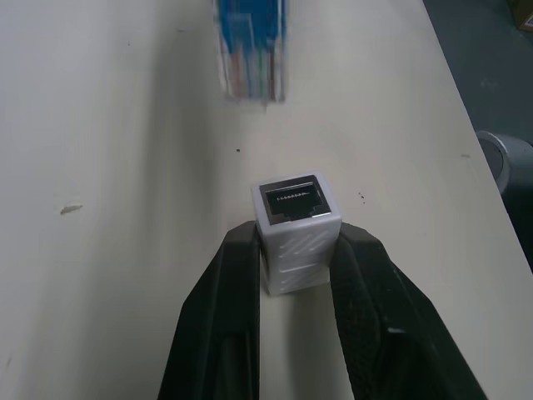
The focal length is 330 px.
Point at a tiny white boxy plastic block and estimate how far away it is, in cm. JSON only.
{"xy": [296, 247], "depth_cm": 8.7}
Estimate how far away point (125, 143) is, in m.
0.129
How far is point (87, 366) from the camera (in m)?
0.093
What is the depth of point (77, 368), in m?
0.093
